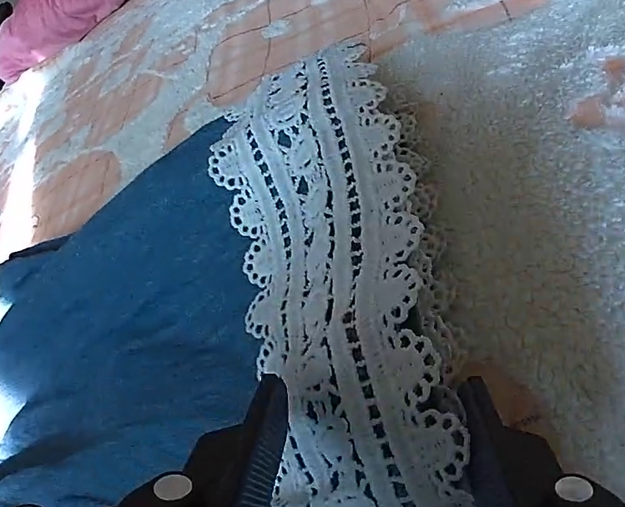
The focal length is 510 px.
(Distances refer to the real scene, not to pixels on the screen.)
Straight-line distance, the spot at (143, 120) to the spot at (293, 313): 29.9cm.
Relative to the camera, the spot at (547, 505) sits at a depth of 6.6cm.
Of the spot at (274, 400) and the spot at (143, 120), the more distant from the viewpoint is the spot at (143, 120).
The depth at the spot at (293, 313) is 14.2cm.
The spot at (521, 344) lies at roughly 12.9cm from the camera.
